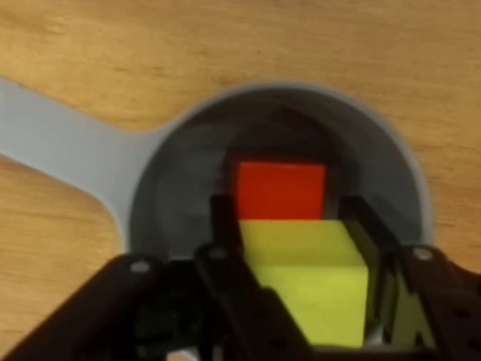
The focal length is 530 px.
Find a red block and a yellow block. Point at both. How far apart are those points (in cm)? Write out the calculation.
Red block: at (281, 191), depth ≈ 16.9 cm
Yellow block: at (310, 275), depth ≈ 14.0 cm
Gap in the image plane ≈ 2.1 cm
Depth gap = 16.9 − 14.0 = 2.9 cm
Straight-line distance = √(gap in the image plane² + depth gap²) = √(2.1² + 2.9²) = 3.6 cm
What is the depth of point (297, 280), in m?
0.14
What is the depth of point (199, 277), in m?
0.12
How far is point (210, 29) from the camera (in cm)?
19.2
